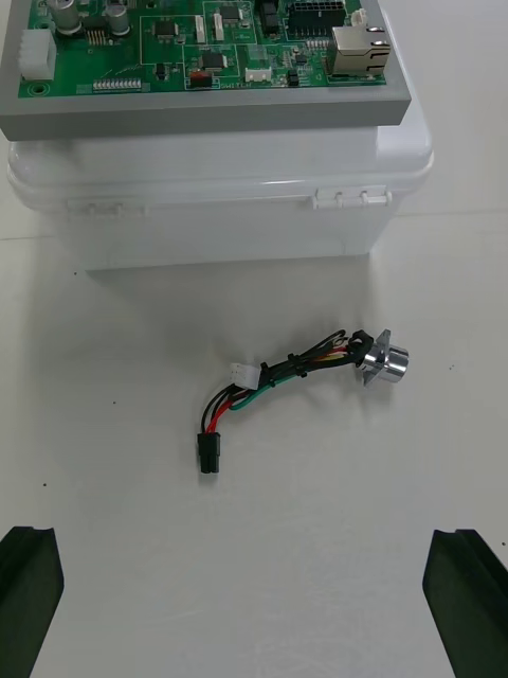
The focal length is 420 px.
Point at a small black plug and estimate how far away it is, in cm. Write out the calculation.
Pixel: (209, 448)
Edge pixels: (209, 433), (209, 473)
Span in the image = 473 - 433 = 40 px
Physical span ≈ 2.5 cm
Depth = focal length * physical span / span in the image = 420 * 2.5 / 40 = 26.2 cm
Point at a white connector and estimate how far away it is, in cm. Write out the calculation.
Pixel: (37, 55)
Edge pixels: (37, 30), (37, 79)
Span in the image = 79 - 30 = 49 px
Physical span ≈ 2.3 cm
Depth = focal length * physical span / span in the image = 420 * 2.3 / 49 = 19.7 cm
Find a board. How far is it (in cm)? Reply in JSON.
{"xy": [143, 59], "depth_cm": 19.8}
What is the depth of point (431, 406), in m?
0.306
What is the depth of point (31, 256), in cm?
33.4
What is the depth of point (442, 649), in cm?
25.0
